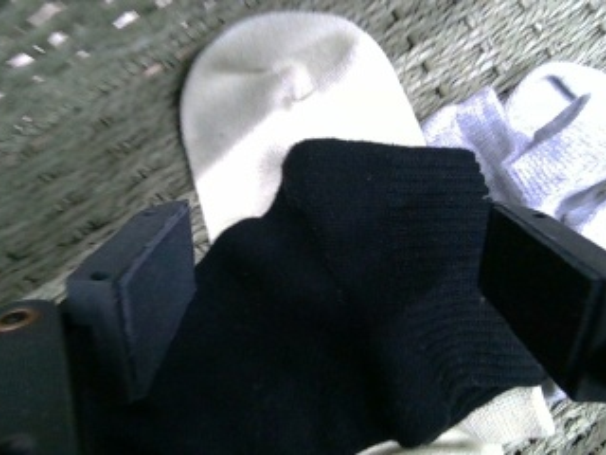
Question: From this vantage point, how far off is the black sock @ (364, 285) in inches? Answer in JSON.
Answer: {"result_in": 4.3}

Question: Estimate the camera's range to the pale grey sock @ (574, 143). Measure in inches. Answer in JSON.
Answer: {"result_in": 4.5}

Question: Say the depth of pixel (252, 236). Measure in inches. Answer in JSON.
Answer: {"result_in": 4.8}

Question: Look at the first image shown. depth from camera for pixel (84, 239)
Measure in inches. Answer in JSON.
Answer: {"result_in": 5.3}

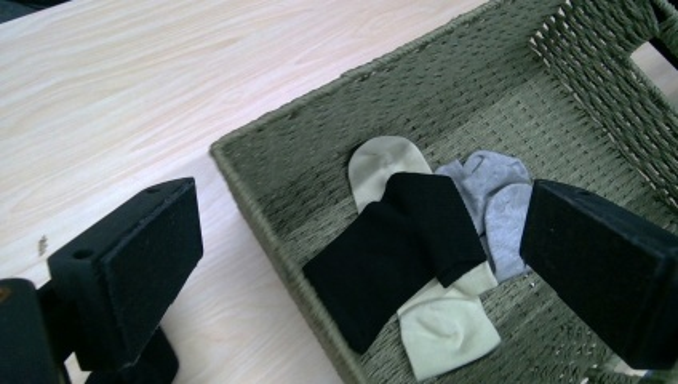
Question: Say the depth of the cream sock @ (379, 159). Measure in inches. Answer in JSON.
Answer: {"result_in": 12.8}

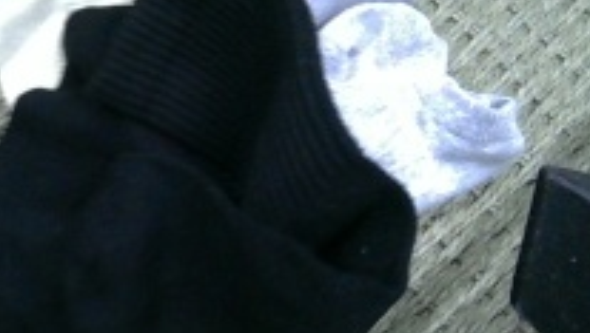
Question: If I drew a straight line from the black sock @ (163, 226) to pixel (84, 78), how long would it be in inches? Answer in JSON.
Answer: {"result_in": 2.4}

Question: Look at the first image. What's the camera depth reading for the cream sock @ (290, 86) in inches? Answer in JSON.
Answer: {"result_in": 5.3}

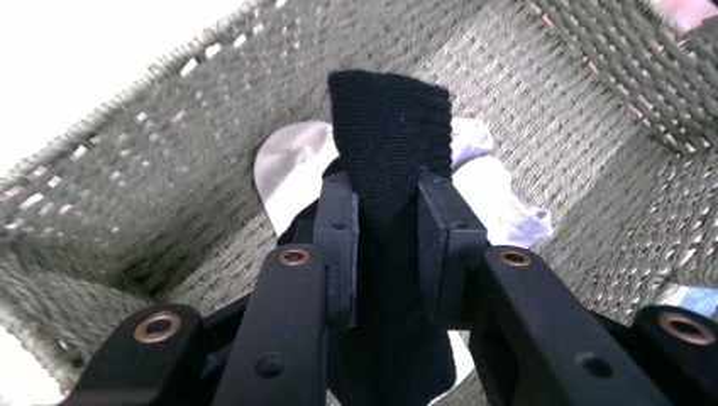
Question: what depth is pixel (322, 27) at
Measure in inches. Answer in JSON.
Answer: {"result_in": 8.5}

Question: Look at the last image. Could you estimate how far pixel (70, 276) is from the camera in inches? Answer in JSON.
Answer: {"result_in": 6.5}

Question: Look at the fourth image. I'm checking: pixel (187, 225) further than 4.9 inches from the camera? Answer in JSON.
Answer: {"result": true}

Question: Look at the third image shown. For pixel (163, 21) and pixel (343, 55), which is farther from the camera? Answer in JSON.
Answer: {"result": "pixel (343, 55)"}

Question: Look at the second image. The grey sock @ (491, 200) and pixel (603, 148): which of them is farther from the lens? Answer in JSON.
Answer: {"result": "pixel (603, 148)"}

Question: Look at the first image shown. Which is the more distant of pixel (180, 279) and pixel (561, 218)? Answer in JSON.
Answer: {"result": "pixel (561, 218)"}

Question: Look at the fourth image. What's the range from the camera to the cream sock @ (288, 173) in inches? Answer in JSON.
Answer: {"result_in": 9.9}

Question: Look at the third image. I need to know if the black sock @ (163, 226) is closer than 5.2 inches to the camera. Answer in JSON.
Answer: {"result": false}

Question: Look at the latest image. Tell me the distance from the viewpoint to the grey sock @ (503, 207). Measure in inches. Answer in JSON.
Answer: {"result_in": 9.8}

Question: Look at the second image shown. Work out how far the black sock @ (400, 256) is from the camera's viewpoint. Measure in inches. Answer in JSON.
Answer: {"result_in": 11.3}

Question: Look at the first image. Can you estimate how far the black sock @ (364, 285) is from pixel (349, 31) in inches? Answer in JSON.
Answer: {"result_in": 3.1}

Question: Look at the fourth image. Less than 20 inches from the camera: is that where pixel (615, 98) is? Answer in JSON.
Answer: {"result": true}

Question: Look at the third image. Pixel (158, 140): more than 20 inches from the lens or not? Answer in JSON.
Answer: {"result": false}

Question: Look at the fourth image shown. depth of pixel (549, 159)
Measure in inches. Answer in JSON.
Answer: {"result_in": 11.6}

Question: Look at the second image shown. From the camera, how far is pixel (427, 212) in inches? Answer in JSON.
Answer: {"result_in": 11.2}

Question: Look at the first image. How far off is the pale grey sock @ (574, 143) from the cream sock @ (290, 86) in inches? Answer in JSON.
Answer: {"result_in": 3.4}

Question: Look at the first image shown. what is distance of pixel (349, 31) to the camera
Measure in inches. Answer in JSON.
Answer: {"result_in": 5.0}

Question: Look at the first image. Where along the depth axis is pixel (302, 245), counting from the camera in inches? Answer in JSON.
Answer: {"result_in": 4.7}

